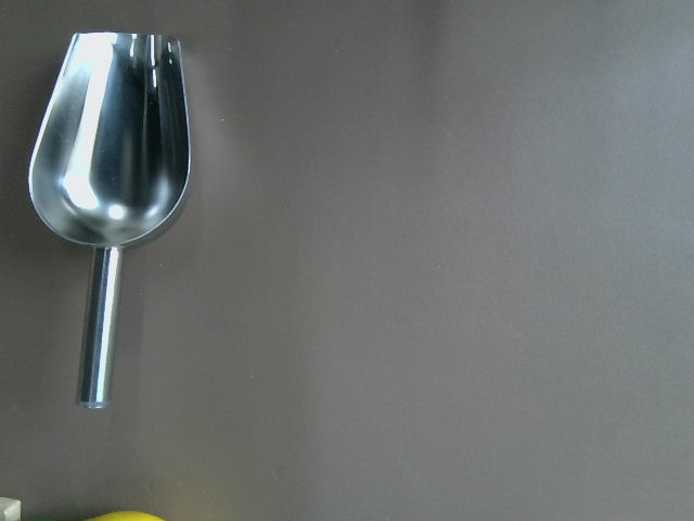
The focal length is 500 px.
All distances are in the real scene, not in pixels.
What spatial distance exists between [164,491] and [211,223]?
19.1 centimetres

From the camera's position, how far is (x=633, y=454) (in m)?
0.342

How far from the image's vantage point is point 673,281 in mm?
337

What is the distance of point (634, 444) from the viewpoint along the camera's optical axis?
34.2 centimetres

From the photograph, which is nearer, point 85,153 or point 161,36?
point 85,153

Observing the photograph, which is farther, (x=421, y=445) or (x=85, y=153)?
(x=421, y=445)

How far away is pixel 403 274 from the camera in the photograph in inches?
13.35

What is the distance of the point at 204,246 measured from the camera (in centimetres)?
34.1

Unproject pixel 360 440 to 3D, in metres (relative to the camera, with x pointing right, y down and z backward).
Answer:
(0.008, 0.125, -0.345)

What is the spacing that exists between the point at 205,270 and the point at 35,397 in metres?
0.150

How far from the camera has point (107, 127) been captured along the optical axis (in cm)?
30.9

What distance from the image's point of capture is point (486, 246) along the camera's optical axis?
0.338 meters

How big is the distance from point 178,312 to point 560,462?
0.922 feet

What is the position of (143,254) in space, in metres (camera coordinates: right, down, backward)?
(-0.139, -0.003, -0.342)

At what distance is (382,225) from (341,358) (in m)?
0.095

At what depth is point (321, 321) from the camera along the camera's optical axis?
34.1 cm

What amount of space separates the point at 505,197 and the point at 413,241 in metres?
0.068

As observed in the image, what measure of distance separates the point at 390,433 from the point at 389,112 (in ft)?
0.715

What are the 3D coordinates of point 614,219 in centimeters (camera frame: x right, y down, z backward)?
(17.8, -2.6, -33.5)

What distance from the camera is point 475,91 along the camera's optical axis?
33.4cm

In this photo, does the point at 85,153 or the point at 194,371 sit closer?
the point at 85,153
